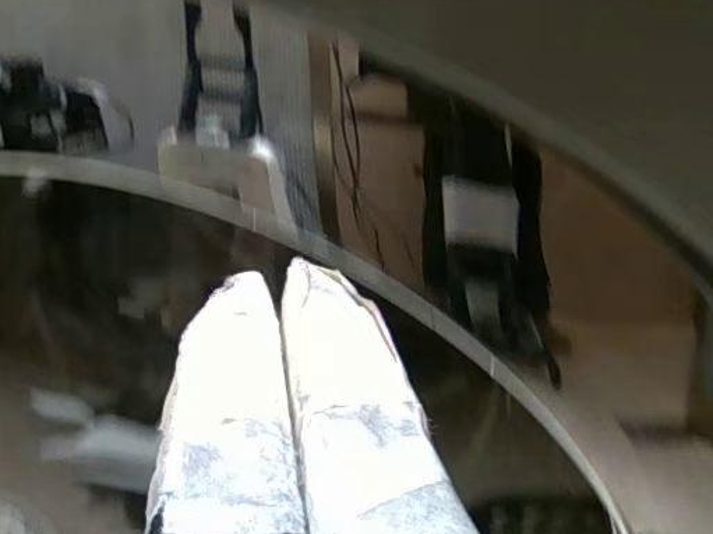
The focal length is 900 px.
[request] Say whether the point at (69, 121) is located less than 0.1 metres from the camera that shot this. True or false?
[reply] false
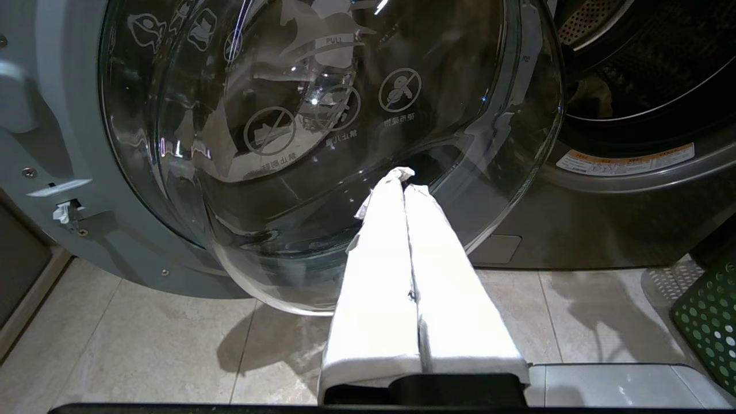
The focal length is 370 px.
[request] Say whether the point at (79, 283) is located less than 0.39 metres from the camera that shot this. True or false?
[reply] false
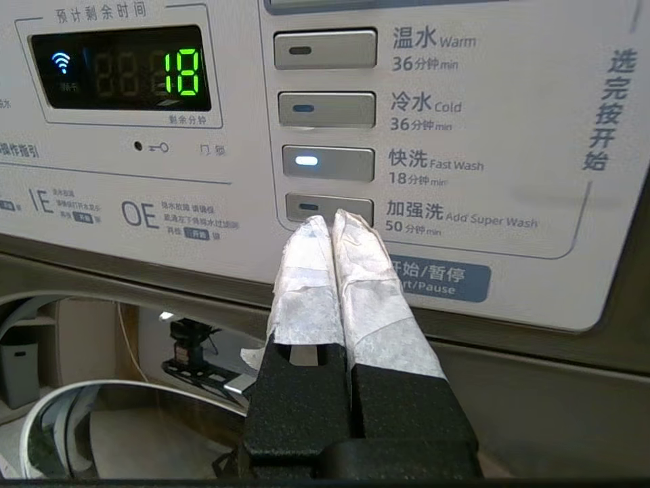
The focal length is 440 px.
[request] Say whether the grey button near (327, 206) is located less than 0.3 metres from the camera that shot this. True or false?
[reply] true
